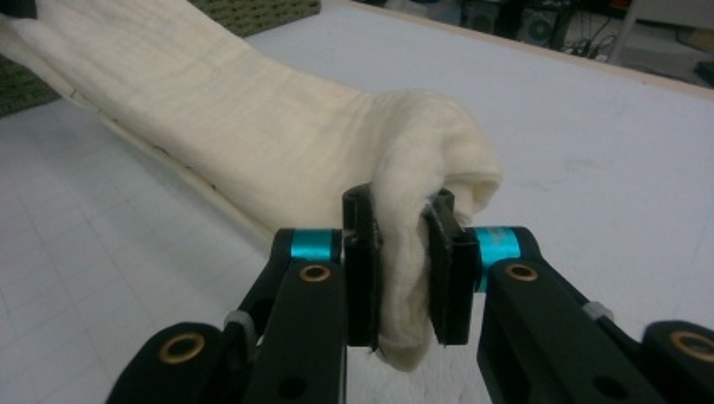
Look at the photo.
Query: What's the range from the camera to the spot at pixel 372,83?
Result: Roughly 13.5 in.
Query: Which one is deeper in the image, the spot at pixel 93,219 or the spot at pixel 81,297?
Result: The spot at pixel 93,219.
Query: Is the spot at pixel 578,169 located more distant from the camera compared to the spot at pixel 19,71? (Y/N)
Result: N.
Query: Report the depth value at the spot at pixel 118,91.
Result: Roughly 7.0 in.
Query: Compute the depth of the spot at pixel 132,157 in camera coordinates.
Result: Roughly 10.7 in.
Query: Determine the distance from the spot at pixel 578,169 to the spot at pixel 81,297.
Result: Roughly 11.9 in.
